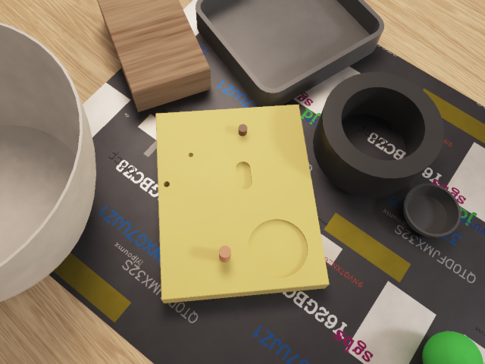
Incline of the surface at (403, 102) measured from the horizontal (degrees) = 90
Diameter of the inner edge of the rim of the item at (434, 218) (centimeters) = 5
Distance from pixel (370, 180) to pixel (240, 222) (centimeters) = 12
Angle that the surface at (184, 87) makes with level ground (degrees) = 90
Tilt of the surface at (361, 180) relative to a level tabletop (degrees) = 90
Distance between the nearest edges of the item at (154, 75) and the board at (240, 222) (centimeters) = 2
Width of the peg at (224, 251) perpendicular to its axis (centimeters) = 1
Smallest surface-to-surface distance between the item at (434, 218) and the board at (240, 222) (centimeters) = 8
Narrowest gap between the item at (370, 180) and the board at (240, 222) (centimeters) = 1
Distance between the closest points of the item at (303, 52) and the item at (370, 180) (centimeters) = 3
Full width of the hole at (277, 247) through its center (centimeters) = 5
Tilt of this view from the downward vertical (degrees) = 23
